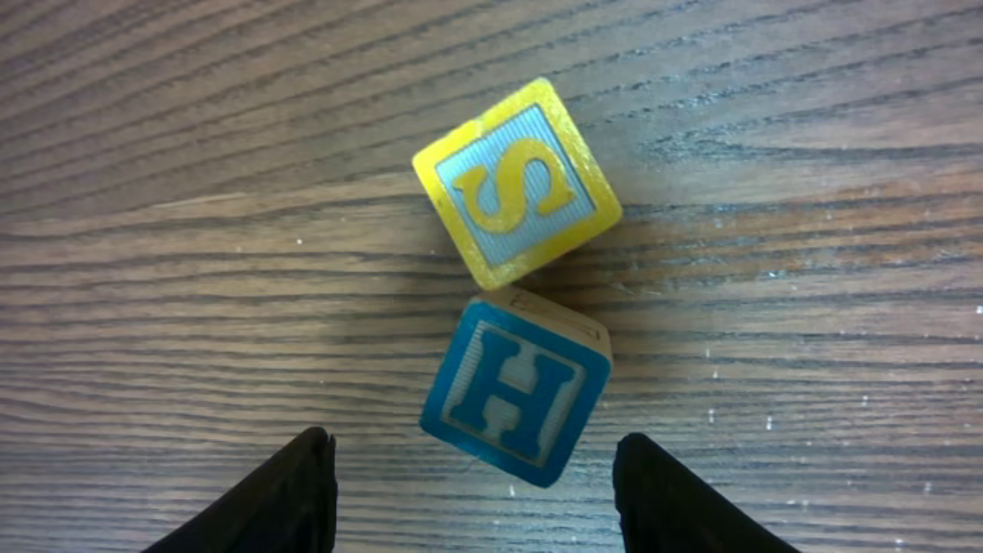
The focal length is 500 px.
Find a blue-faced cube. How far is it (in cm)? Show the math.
Location: (524, 374)
Edges: (450, 347), (588, 414)
Size in pixels = sqrt((588 - 450)^2 + (414 - 347)^2) = 153 px
True size: about 3.0 cm
Distance = focal length * true size / size in pixels = 500 * 3.0 / 153 = 9.8 cm
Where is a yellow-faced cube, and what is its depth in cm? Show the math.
Location: (516, 186)
Edges: (477, 118), (556, 257)
Size in pixels = sqrt((556 - 477)^2 + (257 - 118)^2) = 160 px
True size: about 3.0 cm
Distance = focal length * true size / size in pixels = 500 * 3.0 / 160 = 9.4 cm
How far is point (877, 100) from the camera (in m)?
0.106
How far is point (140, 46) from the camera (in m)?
0.140
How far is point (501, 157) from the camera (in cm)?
9.3
